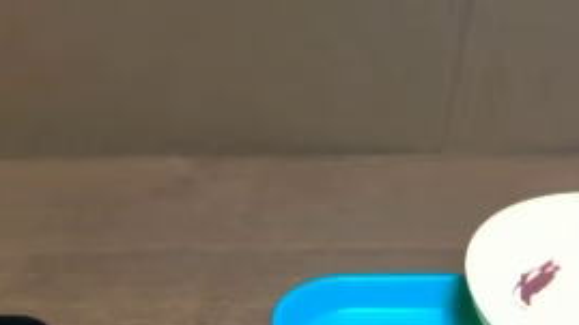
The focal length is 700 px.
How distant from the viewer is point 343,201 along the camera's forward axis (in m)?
0.538

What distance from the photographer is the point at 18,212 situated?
1.683 ft

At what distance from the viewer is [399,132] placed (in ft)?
2.047

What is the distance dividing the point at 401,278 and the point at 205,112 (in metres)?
0.265

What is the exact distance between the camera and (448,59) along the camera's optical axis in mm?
598

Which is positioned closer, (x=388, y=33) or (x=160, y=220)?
(x=160, y=220)

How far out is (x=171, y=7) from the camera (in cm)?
56.8

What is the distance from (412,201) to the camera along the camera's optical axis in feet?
1.771

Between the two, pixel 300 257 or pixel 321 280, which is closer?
pixel 321 280

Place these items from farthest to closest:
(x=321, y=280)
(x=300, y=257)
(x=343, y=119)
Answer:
1. (x=343, y=119)
2. (x=300, y=257)
3. (x=321, y=280)

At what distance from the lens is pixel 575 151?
0.627 metres

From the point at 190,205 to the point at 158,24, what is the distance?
0.155m

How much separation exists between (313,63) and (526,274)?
0.255 metres

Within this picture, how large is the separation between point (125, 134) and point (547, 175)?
345 millimetres

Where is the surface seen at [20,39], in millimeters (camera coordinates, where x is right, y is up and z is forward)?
(-226, 104, 575)

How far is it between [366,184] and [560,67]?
0.588 ft

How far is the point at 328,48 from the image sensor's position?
590mm

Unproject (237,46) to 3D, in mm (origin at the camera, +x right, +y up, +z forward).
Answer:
(-44, 93, 585)

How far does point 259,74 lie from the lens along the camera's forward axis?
596mm

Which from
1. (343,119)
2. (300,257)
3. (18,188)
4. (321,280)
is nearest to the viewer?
(321,280)

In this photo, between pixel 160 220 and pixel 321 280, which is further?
pixel 160 220

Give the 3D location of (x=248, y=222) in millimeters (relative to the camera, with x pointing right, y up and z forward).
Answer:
(-30, -43, 502)

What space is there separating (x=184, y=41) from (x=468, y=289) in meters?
0.304
